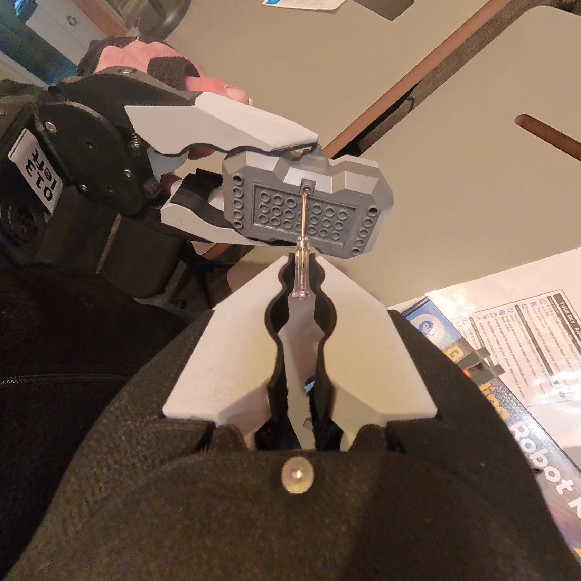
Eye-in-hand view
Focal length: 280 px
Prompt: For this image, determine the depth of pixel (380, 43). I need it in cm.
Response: 49.3 cm

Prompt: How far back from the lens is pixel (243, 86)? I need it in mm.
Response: 665 mm

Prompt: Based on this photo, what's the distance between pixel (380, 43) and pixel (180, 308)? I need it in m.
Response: 1.582 m

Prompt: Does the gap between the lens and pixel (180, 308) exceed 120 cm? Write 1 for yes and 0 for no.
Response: 1

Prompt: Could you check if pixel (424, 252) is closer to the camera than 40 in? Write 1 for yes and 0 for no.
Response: 1

